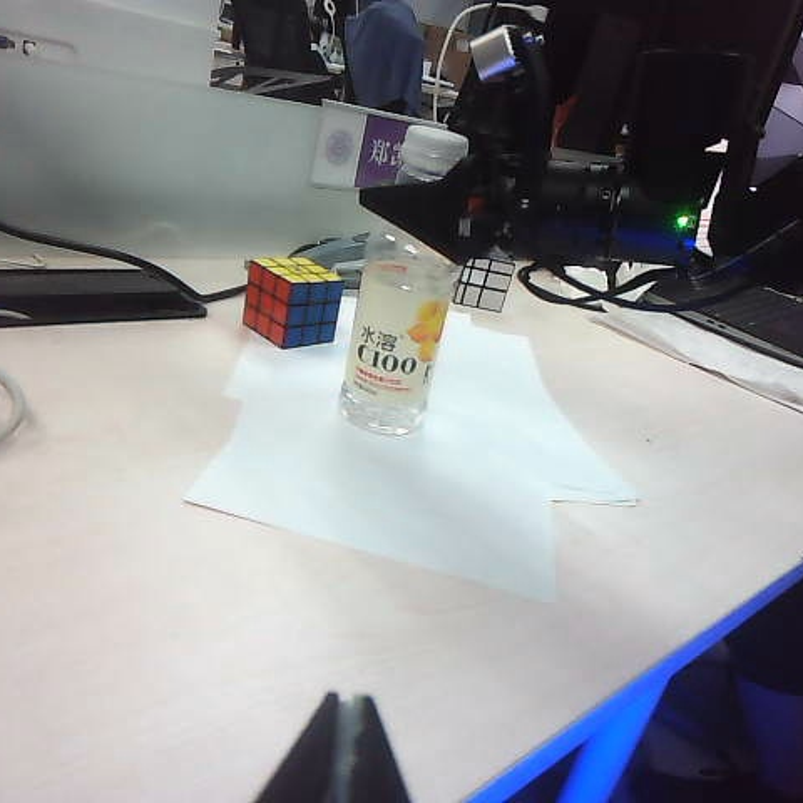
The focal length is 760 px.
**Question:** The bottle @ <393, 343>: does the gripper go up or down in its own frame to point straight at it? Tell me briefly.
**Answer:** Move down.

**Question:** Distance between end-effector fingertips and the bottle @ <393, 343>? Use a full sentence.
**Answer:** Distance from the claw tips to the bottle @ <393, 343> is estimated at 413 millimetres.

